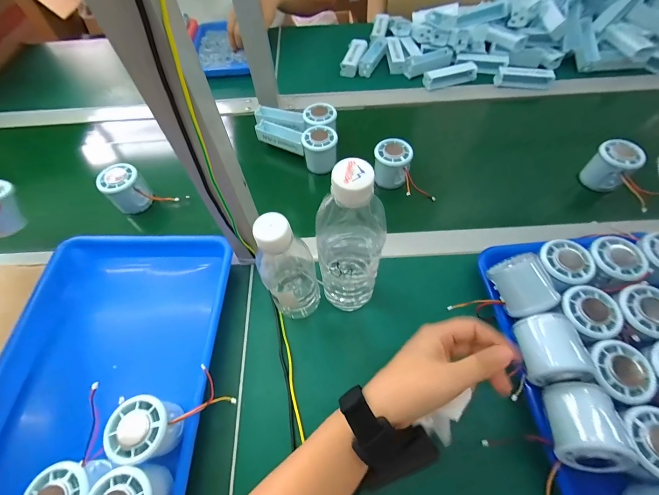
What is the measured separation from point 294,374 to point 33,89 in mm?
971

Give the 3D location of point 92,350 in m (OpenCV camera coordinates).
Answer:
(-0.345, 0.151, 0.457)

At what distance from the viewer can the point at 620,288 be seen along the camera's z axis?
13.80 inches

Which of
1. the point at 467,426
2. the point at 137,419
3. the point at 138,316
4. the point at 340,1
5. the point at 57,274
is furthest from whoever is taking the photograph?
the point at 340,1

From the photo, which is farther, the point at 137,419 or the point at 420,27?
the point at 420,27

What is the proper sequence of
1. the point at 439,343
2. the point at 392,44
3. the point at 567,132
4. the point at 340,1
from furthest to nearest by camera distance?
1. the point at 340,1
2. the point at 567,132
3. the point at 392,44
4. the point at 439,343

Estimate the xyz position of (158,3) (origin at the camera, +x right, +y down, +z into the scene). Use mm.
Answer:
(-99, -142, 182)

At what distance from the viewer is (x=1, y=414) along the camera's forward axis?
1.159 ft

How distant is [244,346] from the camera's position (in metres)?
0.392

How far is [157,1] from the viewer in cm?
18.1

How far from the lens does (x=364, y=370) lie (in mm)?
374

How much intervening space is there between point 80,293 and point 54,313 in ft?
0.132

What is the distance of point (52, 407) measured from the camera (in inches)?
15.81

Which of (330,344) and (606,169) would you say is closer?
(330,344)

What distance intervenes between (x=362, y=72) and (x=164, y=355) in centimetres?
66.6

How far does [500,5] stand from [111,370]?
1009mm

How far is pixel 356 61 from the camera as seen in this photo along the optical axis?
0.651 metres

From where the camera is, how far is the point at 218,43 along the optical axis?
0.752 metres

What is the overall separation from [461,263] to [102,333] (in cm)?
53.6

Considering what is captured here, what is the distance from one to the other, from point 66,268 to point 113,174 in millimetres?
149

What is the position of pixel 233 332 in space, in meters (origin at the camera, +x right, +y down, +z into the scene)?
(-0.124, 0.109, 0.402)

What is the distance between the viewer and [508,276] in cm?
35.9

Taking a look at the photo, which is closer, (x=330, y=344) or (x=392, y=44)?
(x=330, y=344)
